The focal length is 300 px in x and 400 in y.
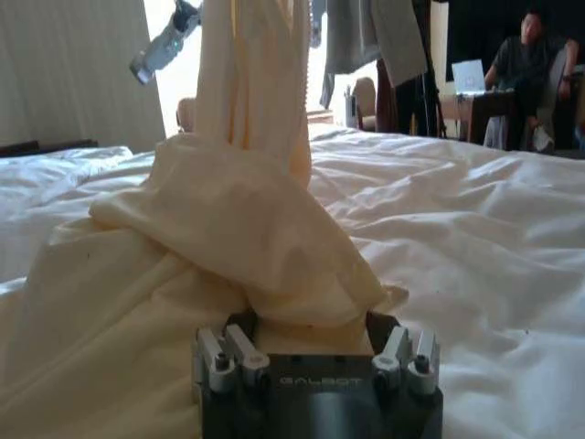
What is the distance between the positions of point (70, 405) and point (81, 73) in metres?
3.440

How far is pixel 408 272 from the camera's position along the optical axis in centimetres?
28.3

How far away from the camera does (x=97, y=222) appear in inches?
8.54

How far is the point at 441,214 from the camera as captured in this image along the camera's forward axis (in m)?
0.363

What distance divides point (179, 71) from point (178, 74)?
0.029 metres

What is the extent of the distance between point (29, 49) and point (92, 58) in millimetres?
462

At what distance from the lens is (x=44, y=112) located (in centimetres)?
270.2

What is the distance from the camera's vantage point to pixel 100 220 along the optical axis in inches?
8.51

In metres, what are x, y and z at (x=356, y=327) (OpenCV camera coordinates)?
(0.037, 0.049, 0.185)

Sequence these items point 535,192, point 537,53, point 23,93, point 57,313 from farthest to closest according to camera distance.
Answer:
1. point 537,53
2. point 23,93
3. point 535,192
4. point 57,313

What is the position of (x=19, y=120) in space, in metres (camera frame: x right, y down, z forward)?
(-2.391, -0.663, 2.553)

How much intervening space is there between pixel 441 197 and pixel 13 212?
2.699ft

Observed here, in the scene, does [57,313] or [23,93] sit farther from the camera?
[23,93]

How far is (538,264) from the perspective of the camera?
0.844ft

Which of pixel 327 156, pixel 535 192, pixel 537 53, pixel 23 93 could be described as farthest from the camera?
pixel 537 53

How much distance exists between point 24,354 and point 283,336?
145mm

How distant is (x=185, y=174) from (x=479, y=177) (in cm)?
45.3

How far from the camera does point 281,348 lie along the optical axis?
0.178 metres

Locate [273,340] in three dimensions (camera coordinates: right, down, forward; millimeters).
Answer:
(-14, 54, 183)

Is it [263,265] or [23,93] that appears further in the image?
[23,93]

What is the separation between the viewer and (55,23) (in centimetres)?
265.8

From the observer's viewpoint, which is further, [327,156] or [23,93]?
[23,93]

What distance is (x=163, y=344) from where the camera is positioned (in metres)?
0.168
